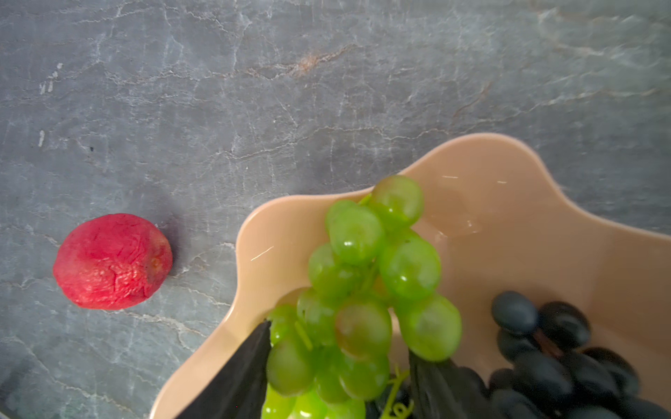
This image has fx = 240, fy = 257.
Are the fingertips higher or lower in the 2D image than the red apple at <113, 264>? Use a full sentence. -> The fingertips are lower in the 2D image.
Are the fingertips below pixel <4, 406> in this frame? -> No.
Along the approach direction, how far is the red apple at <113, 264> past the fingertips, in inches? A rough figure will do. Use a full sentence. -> Measured along the approach axis, the fingertips are short of the red apple at <113, 264> by 2in.
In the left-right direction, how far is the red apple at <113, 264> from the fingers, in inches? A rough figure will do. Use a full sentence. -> With respect to the gripper tips, the lateral displacement of the red apple at <113, 264> is 5in to the left.
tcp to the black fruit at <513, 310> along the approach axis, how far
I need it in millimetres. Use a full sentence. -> Along where the gripper points, the separation between its tips and the black fruit at <513, 310> is 15mm.
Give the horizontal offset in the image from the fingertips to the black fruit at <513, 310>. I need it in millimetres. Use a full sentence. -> The lateral offset of the black fruit at <513, 310> from the gripper fingertips is 85mm to the right.
